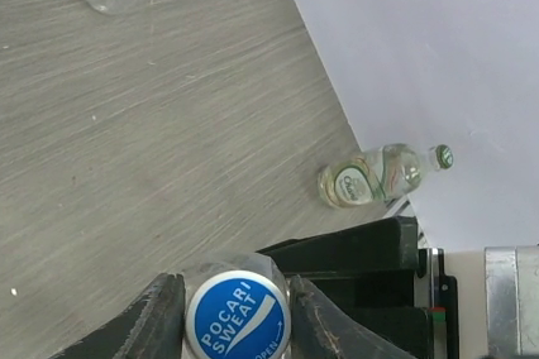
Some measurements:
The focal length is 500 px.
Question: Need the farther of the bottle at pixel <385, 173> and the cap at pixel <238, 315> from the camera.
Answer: bottle

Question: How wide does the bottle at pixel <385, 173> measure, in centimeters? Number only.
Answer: 6.2

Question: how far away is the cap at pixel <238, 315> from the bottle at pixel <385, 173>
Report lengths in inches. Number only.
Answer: 19.1

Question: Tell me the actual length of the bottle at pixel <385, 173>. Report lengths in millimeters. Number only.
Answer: 167

